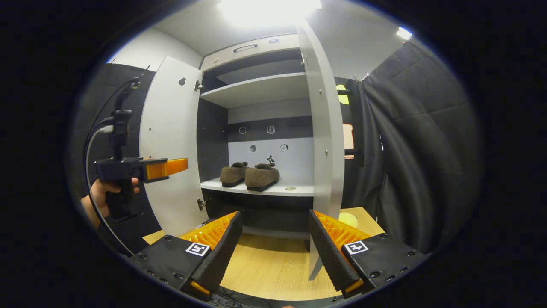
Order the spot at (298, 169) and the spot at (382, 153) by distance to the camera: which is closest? The spot at (298, 169)
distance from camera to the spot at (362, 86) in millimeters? ~1043 millimeters
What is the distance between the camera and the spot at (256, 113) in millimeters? ~748 millimeters
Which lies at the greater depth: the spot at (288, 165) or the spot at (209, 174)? The spot at (288, 165)
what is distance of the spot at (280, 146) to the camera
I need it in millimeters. ~732 millimeters
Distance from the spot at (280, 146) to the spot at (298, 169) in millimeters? ~173 millimeters
